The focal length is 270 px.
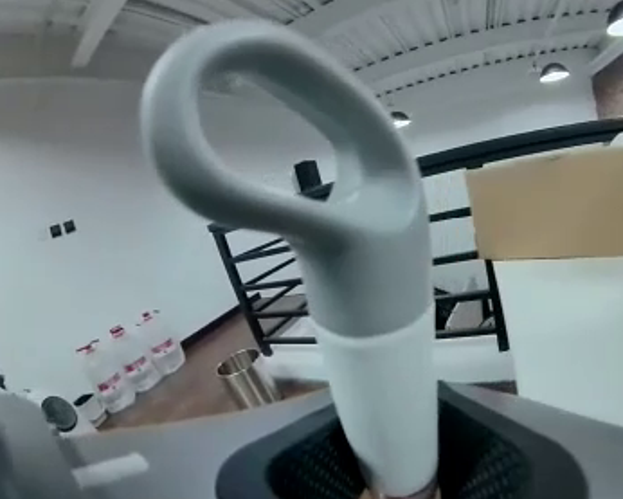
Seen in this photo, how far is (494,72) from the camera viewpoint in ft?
13.129

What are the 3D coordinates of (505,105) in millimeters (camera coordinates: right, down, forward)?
(3640, -2982, 4071)

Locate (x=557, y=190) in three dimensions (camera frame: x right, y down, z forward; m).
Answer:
(0.283, -0.073, 0.228)

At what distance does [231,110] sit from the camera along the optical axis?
3.383m

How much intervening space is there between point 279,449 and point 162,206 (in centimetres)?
301.7

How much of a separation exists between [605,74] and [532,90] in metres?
1.519

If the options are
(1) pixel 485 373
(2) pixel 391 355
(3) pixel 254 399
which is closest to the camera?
(2) pixel 391 355

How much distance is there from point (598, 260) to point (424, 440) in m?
0.336

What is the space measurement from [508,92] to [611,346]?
6153 mm

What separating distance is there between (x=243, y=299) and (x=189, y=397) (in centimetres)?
81.9

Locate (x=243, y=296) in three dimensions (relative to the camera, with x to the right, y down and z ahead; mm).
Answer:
(-411, 278, 1705)

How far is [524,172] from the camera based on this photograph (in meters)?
0.254

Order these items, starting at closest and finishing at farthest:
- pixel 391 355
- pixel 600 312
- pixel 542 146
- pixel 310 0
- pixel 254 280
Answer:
pixel 391 355 < pixel 600 312 < pixel 542 146 < pixel 254 280 < pixel 310 0

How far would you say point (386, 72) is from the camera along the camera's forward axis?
3863 mm

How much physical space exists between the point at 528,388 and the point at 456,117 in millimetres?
6030

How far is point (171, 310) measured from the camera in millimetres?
2610

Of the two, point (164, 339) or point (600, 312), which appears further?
point (164, 339)

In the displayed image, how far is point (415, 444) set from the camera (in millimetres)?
58

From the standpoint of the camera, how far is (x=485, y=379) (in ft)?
3.066

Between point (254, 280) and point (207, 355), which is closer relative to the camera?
point (254, 280)

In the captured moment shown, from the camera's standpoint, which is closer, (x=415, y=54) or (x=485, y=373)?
(x=485, y=373)

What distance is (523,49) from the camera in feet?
10.746

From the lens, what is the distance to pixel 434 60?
3381 millimetres
